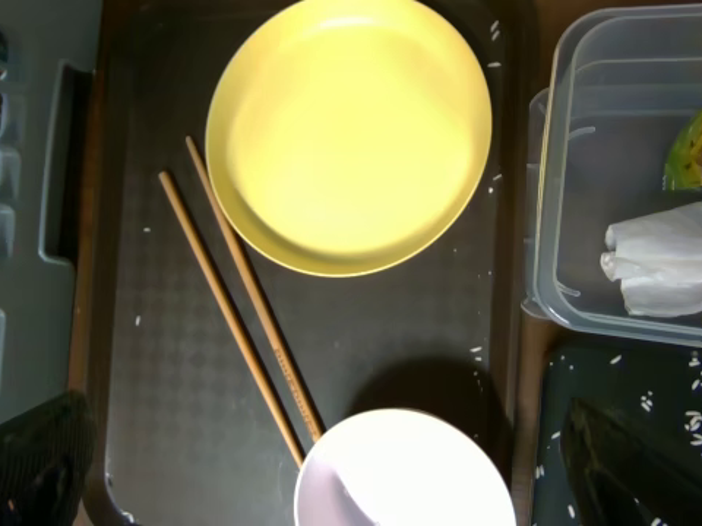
Query: nearer the camera? the point at (94, 281) or the point at (85, 406)
Result: point at (85, 406)
Query: What's the camera's distance to the point at (334, 202) in millimeters? Just the number.
Result: 318
Query: Compute the norm of the vector from the point at (94, 281) to the point at (287, 437). Use millimeters. Just the number.
Result: 190
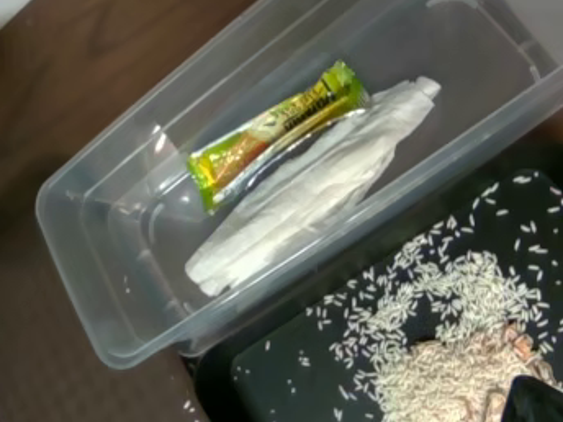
Query: What's the camera's distance to the point at (246, 321) in millimeters? Just the number.
Result: 374
Query: Compute the norm of the vector from the point at (499, 2) to the point at (193, 417). Use millimeters. Just the number.
Result: 346
